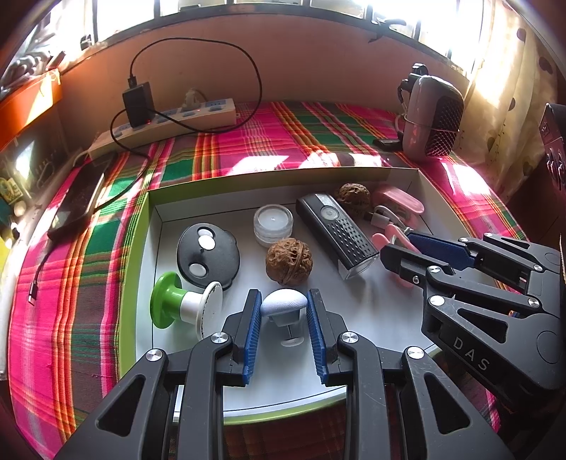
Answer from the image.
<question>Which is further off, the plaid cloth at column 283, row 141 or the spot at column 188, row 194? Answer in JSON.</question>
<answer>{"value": "plaid cloth at column 283, row 141"}</answer>
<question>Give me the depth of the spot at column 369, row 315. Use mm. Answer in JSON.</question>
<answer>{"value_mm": 126}</answer>
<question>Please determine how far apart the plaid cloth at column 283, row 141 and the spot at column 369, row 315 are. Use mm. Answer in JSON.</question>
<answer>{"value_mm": 222}</answer>
